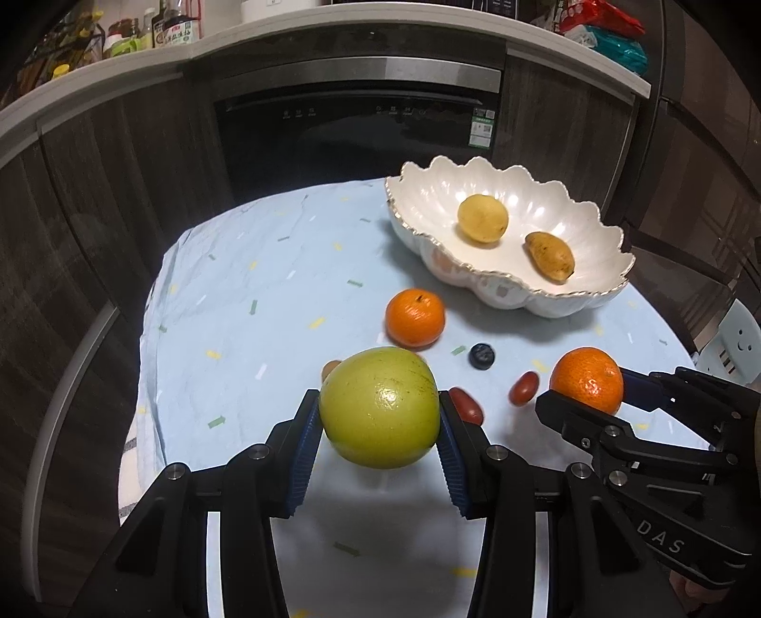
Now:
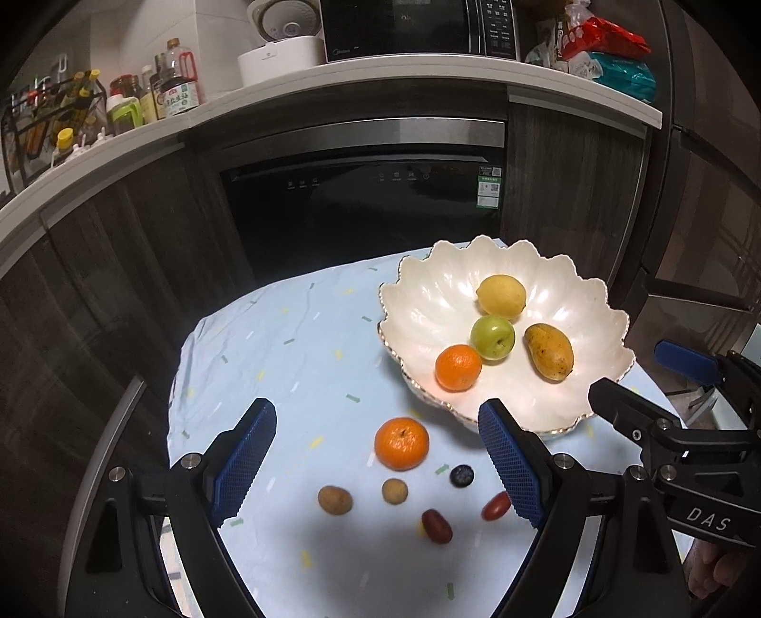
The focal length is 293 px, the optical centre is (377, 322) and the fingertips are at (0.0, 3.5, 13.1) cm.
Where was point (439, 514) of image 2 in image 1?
[465, 392]
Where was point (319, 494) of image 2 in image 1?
[323, 370]
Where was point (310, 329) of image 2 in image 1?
[306, 228]
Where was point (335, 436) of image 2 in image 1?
[337, 316]
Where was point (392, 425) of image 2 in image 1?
[406, 294]
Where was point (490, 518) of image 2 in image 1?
[519, 402]
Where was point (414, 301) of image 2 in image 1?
[413, 199]
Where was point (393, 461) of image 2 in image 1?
[410, 329]
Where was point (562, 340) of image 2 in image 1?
[562, 244]
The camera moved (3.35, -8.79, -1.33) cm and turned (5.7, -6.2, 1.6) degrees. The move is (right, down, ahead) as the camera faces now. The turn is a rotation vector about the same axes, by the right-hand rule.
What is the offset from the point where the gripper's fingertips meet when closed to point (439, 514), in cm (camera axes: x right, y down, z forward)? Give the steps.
In image 1: (465, 392)
Lens distortion: too large to triangulate
Depth ~ 19.2 cm
Right of the camera ~ 4.9 cm
Down from the camera ~ 15.1 cm
Offset = (right, down, depth) - fingertips = (4.9, 15.1, 19.2) - (0.0, 3.5, 13.1) = (4.9, 11.6, 6.1) cm
Between the fingers? no
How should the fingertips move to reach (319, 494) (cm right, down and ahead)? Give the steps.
In image 1: (323, 370)
Lens distortion: too large to triangulate
Depth ~ 20.3 cm
Right of the camera ~ -4.6 cm
Down from the camera ~ 13.7 cm
Offset = (right, down, depth) - fingertips = (-4.6, 13.7, 20.3) - (0.0, 3.5, 13.1) = (-4.6, 10.2, 7.2) cm
Between the fingers? no
